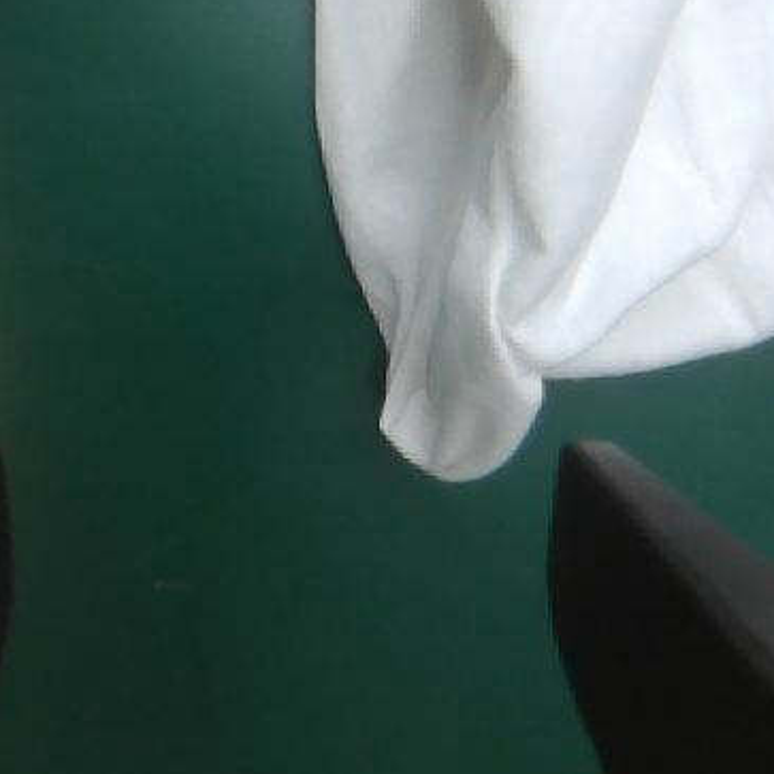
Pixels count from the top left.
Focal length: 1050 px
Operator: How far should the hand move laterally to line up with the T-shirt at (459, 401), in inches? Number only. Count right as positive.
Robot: 1.4
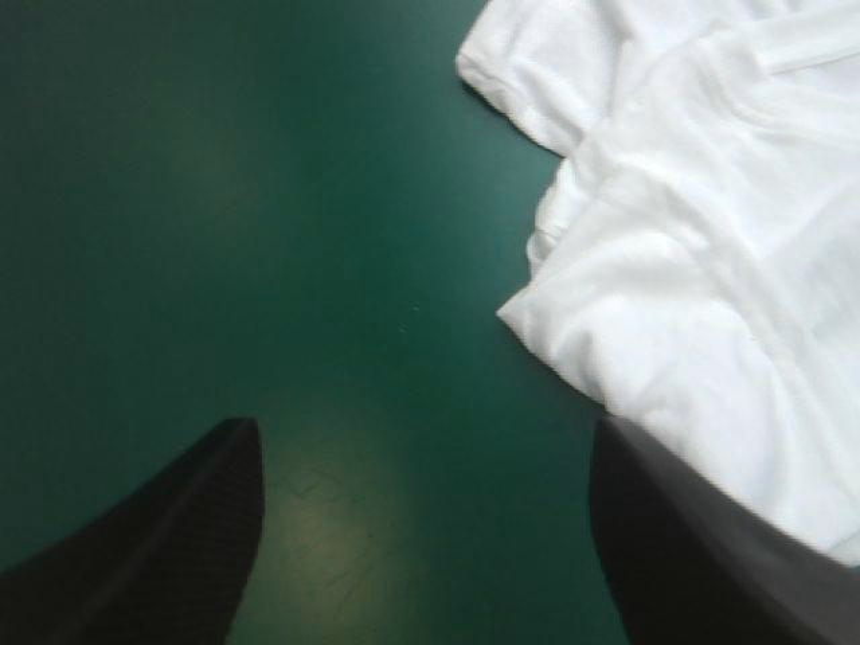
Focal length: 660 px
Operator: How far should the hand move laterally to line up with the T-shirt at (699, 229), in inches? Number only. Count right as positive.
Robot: 4.8
